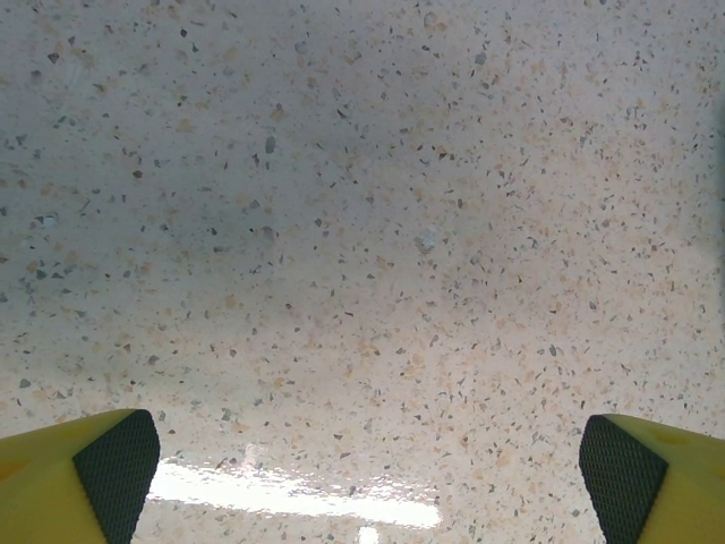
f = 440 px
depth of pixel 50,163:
5.0 inches.
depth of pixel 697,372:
8.1 inches.
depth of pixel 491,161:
6.6 inches.
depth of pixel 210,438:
5.7 inches.
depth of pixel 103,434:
3.0 inches.
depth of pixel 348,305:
6.1 inches.
